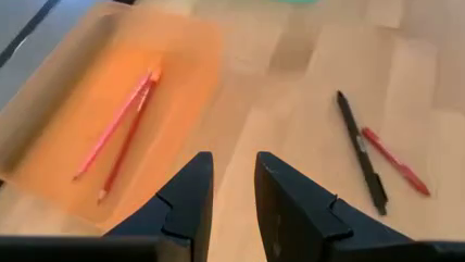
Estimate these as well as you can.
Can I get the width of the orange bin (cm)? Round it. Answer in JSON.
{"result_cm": 20}
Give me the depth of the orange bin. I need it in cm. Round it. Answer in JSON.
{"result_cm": 43}
